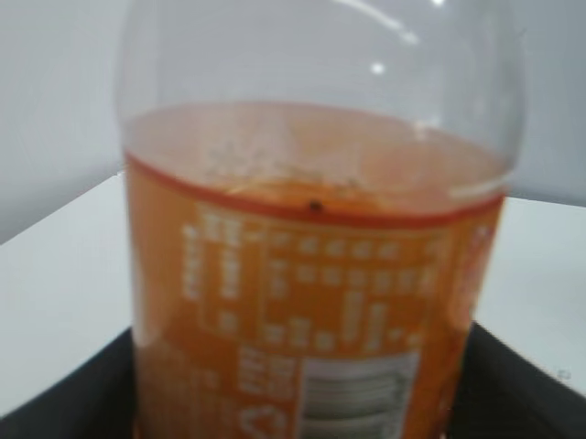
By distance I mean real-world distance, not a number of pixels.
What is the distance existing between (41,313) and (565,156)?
592 millimetres

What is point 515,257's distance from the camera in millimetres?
439

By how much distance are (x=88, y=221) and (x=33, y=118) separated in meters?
0.114

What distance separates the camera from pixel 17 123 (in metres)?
0.420

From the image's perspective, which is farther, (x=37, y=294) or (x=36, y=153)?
(x=36, y=153)

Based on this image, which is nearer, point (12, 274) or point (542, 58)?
point (12, 274)

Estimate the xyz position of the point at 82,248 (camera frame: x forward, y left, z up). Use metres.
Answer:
(0.381, 0.179, -0.035)

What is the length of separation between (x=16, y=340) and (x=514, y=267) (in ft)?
1.323

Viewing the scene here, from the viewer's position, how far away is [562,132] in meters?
0.557

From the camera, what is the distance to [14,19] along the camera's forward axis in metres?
0.394

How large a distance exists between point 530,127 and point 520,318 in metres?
0.292

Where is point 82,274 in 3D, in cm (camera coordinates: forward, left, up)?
(34.9, 16.4, -5.2)

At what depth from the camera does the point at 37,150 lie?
0.447 m

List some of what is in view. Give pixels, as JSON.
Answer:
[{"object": "bottle", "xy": [315, 275]}]

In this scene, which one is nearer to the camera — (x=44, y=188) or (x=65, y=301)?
(x=65, y=301)

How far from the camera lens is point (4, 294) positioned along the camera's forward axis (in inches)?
12.50

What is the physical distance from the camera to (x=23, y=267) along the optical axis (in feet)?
1.142

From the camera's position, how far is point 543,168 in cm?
58.4
